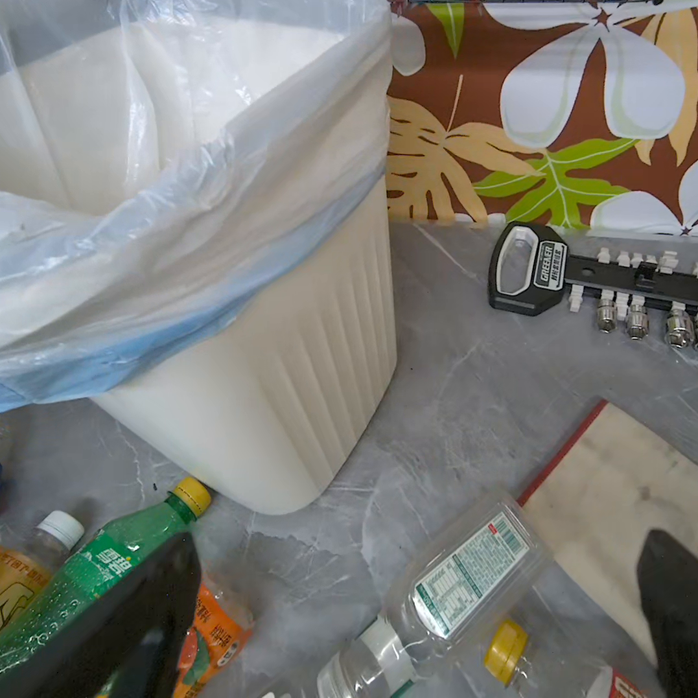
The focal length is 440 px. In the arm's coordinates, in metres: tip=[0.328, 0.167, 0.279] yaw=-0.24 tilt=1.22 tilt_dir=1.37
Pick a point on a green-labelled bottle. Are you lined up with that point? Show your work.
Green-labelled bottle: at (127, 540)
Spot straight below the gripper: (449, 679)
Error right in the picture: about -0.224 m
Error up in the picture: about 0.073 m
Picture right, in the arm's axes = (cos(yaw), sin(yaw)) = (cos(-0.24), sin(-0.24)) = (0.971, -0.238)
Picture up, in the arm's axes = (-sin(yaw), cos(yaw)) = (0.238, 0.971)
Move = error right * picture right + error up * picture up = -0.224 * (0.971, -0.238) + 0.073 * (0.238, 0.971) = (-0.200, 0.124) m
Target = tip + move = (0.328, 0.167) + (-0.200, 0.124) = (0.128, 0.291) m
Length of the move = sqrt((-0.200)^2 + 0.124^2) = 0.235 m
Lined up (within 0.02 m)? 0.235 >= 0.02, so no
